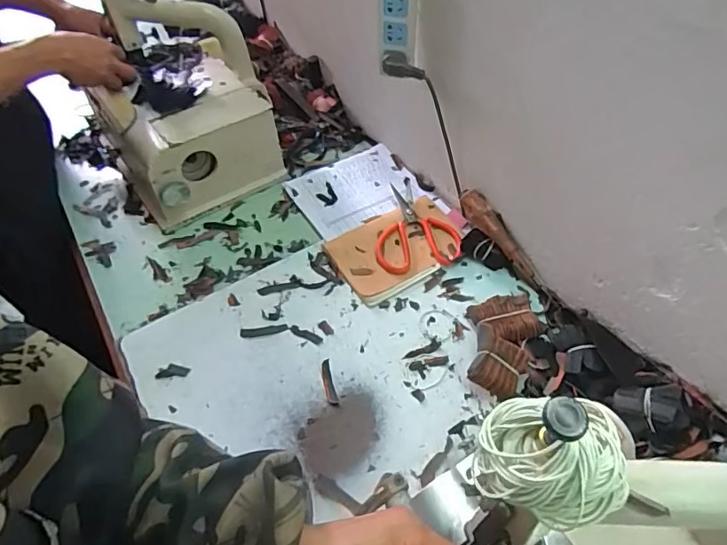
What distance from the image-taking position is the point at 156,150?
32.41 inches

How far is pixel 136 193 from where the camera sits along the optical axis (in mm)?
934

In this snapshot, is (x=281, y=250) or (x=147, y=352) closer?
(x=147, y=352)

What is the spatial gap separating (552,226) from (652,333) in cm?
18.8

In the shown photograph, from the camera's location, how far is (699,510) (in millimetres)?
335

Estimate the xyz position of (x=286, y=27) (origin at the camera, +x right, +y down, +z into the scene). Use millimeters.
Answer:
(-174, -562, 1167)

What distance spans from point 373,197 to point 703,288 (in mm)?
535

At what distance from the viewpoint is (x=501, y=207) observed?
752 millimetres

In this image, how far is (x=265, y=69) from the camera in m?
1.12

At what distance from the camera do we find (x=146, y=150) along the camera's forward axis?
0.83 m

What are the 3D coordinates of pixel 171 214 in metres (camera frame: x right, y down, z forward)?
(-0.305, -0.098, 0.866)

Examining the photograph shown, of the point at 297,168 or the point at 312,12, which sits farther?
the point at 312,12

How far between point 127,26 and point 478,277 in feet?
2.32

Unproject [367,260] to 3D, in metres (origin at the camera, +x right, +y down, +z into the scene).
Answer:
(0.008, -0.021, 0.800)

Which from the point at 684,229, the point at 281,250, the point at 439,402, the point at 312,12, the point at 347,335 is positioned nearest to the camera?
the point at 684,229

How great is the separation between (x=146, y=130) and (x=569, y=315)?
696mm

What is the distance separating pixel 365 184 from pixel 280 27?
51.2cm

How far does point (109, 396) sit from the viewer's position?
0.37 m

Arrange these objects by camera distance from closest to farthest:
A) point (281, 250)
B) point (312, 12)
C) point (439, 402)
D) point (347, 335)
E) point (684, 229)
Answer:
1. point (684, 229)
2. point (439, 402)
3. point (347, 335)
4. point (281, 250)
5. point (312, 12)

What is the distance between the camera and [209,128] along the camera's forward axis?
83.1 cm

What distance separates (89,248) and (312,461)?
515 millimetres

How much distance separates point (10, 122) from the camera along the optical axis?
2.950 feet

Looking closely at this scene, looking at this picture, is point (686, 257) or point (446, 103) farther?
point (446, 103)
